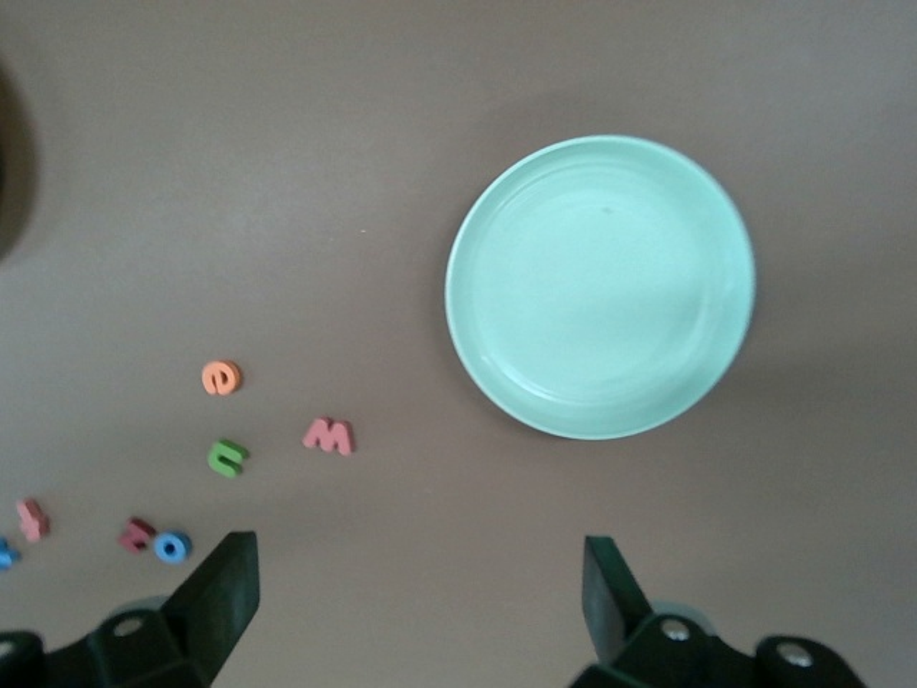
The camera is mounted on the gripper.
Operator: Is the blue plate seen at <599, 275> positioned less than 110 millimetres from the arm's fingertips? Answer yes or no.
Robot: No
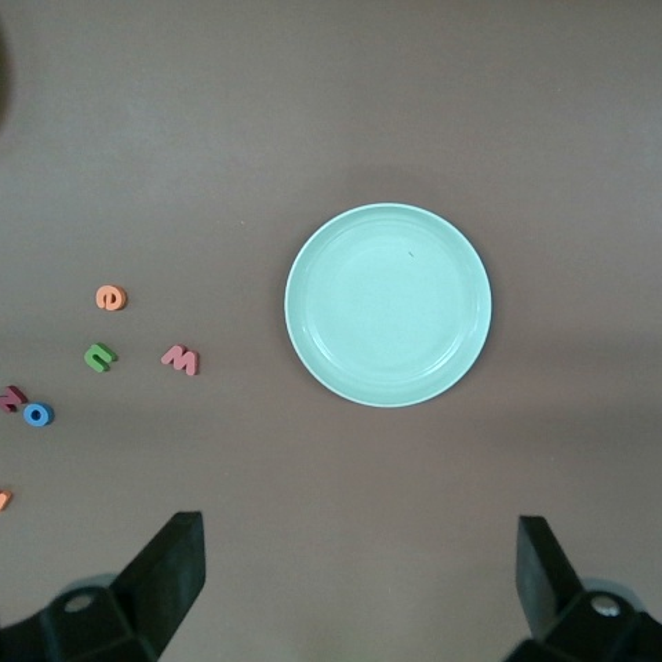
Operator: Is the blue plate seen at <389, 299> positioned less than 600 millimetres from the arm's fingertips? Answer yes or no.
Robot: Yes
